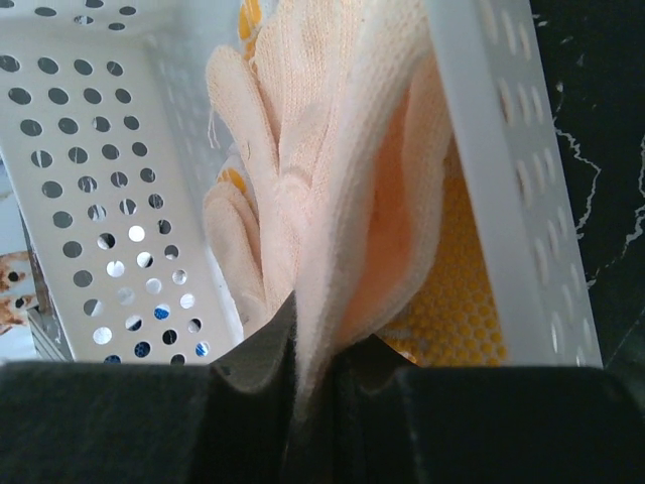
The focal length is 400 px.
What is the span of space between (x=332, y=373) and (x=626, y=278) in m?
0.093

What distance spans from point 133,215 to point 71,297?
51 millimetres

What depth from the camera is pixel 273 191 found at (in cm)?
14.6

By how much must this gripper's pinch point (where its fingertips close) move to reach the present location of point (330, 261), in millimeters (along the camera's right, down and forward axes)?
(4, -16, -63)

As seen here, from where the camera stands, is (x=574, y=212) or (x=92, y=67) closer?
(x=574, y=212)

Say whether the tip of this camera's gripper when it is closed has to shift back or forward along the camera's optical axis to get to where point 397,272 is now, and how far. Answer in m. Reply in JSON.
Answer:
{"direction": "back", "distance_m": 0.052}

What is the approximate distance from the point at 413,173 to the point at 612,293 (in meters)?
0.073

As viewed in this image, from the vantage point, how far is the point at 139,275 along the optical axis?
0.210 metres

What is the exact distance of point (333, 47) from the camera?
12.0 cm

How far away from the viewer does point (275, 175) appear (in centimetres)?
14.5

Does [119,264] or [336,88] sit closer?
[336,88]

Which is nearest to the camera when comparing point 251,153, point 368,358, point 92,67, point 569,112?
point 368,358

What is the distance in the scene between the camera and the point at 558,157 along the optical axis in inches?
4.22

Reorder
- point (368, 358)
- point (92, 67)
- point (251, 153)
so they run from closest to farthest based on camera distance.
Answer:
point (368, 358) < point (251, 153) < point (92, 67)

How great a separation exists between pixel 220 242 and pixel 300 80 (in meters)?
0.080

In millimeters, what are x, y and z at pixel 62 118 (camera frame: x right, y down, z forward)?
(-128, -63, 192)

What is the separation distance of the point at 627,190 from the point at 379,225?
69mm

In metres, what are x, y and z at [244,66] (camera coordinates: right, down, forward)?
(-0.030, -0.068, 0.149)

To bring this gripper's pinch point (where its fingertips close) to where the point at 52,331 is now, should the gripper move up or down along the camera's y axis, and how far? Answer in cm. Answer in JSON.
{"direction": "down", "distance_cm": 10.1}

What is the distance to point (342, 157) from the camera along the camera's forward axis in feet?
0.274

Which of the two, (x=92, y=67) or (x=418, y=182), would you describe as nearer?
(x=418, y=182)

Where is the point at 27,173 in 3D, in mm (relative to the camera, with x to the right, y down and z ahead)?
(-136, -33, 180)

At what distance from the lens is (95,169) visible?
0.655 ft

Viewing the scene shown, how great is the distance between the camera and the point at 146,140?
0.219 meters

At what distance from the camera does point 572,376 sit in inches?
1.32

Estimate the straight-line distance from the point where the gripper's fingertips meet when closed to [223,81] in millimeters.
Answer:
93

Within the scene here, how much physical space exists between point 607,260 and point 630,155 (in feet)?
0.096
